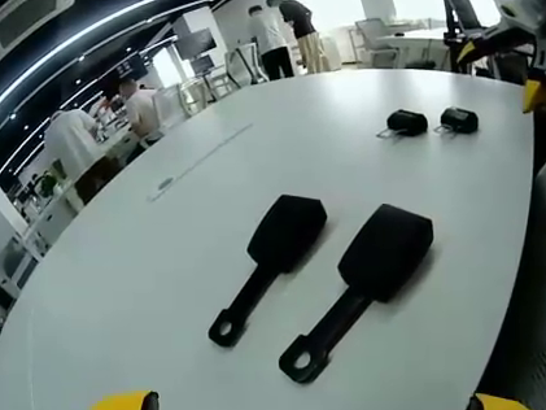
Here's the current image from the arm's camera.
**Question:** Could you estimate how much farther the point at column 536, row 197 is from the camera than the point at column 441, row 366?
**Answer:** 2.9 in.

**Question:** Give the depth of the point at column 333, row 81 relative to the camera.
**Answer:** 29.2 in.

**Question:** Where along the depth axis is the point at column 322, row 299, counting from the camera?
**Answer:** 8.4 in.

**Question:** Along the viewing direction, how far away is the point at column 514, row 361?
**Answer:** 4.4 in.

**Question:** If I'm looking through this camera, how far away is the point at column 129, row 64?
**Answer:** 135.3 in.

**Question:** the depth at the point at column 506, row 349?
**Answer:** 4.8 in.

